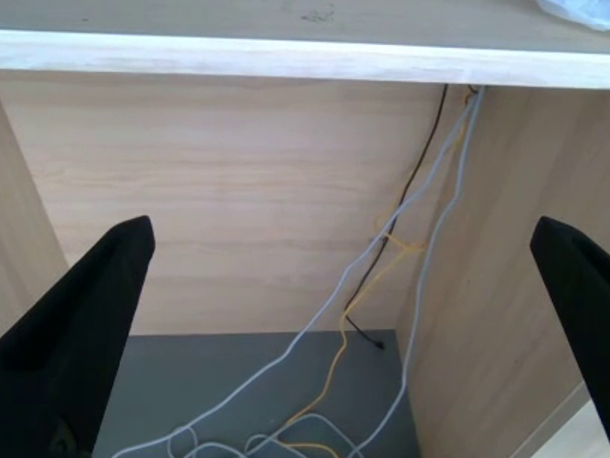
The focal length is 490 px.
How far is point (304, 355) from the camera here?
3.694 feet

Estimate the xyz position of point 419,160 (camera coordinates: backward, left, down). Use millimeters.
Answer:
(-854, -193, -114)

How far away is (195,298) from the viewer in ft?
3.52

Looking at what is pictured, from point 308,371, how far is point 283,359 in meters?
0.06

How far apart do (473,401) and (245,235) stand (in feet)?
1.63

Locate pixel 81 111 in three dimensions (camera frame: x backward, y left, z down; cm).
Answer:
(-75.6, 33.8, -17.5)

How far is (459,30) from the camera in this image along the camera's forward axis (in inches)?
10.48

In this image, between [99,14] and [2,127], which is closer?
[99,14]

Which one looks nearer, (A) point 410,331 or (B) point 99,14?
(B) point 99,14

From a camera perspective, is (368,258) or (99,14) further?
(368,258)

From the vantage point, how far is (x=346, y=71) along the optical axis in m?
0.26

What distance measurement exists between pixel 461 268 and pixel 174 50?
681mm

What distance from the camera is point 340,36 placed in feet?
0.83

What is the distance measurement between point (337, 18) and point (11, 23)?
0.518 ft

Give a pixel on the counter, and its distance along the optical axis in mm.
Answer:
[132, 41], 243 mm

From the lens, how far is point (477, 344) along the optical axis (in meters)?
0.77

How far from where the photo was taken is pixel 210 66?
253 millimetres

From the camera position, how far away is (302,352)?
113.1 cm
